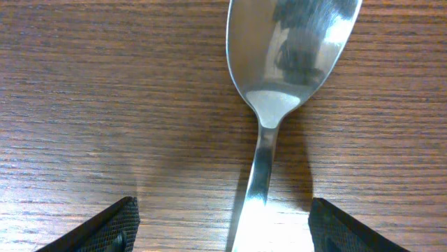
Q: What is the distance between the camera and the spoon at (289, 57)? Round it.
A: 8 cm
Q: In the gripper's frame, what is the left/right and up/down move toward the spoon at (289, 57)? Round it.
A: right by 2 cm and up by 6 cm
